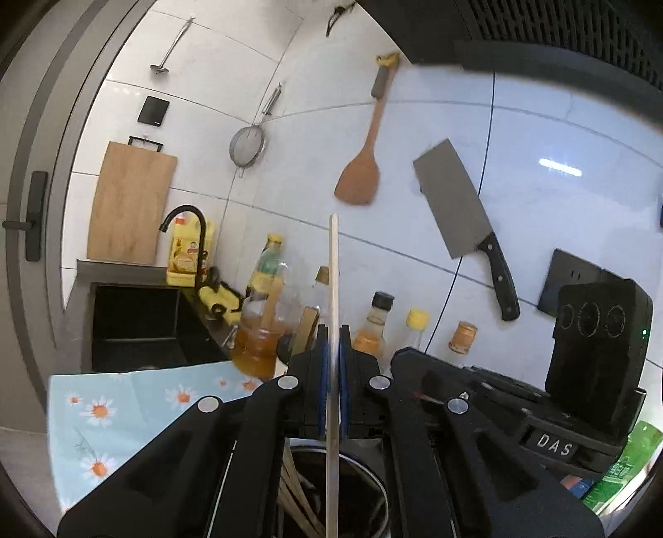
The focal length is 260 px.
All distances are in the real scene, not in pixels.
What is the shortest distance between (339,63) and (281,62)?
0.39 metres

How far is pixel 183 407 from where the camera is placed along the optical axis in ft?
1.01

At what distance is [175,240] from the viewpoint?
702 mm

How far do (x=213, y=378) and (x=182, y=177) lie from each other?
2.093ft

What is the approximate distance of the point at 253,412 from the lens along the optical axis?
64mm

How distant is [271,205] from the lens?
66.2cm

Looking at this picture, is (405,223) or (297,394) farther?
(405,223)

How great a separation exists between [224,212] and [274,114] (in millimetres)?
388

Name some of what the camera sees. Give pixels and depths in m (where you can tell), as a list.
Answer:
- cleaver [460,207]: 0.338 m
- daisy-print cloth [116,406]
- black utensil cup [375,488]
- leaning cutting board [129,203]: 0.575 m
- black sink [137,323]: 0.631 m

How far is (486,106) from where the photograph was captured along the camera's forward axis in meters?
0.31

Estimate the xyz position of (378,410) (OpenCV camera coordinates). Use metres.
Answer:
(0.015, 0.044, 0.070)

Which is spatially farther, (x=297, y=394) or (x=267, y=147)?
(x=267, y=147)

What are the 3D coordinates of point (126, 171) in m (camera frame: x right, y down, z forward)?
(-0.608, -0.289, 0.534)

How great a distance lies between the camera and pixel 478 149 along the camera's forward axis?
32.6 cm

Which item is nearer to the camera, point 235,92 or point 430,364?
point 430,364

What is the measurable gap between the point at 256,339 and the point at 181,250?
47.7 centimetres

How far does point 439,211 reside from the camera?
368 mm

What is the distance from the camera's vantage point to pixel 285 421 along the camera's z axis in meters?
0.07
